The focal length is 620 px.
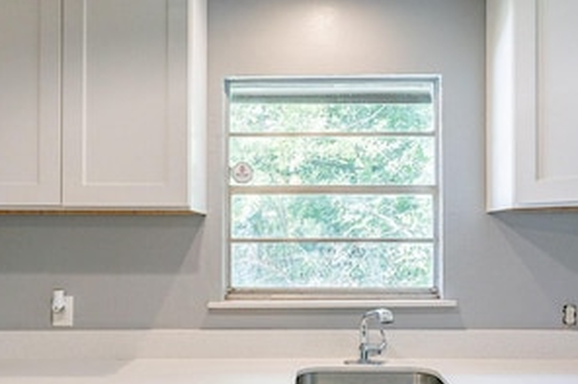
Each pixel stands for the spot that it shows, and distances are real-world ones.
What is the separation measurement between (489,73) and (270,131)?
90 cm

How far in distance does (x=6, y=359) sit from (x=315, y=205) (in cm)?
135

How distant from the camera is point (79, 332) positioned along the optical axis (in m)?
2.45

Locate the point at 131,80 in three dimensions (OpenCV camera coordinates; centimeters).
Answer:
(-54, -38, 220)

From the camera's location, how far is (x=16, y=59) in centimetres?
222

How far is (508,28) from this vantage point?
217cm

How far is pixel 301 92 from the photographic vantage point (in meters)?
2.58

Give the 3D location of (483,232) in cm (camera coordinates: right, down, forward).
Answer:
(77, 16, 242)

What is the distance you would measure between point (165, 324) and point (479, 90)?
155 cm

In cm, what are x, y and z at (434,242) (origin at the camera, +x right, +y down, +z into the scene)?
(60, 21, 250)

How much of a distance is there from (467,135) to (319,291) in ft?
2.83

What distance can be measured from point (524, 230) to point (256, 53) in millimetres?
1272

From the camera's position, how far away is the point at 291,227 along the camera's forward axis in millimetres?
2555

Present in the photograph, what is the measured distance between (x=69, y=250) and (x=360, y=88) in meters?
1.34

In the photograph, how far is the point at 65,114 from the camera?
220 centimetres

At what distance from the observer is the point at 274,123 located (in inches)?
102

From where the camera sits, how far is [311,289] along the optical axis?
8.28ft

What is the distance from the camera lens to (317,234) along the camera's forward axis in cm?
255
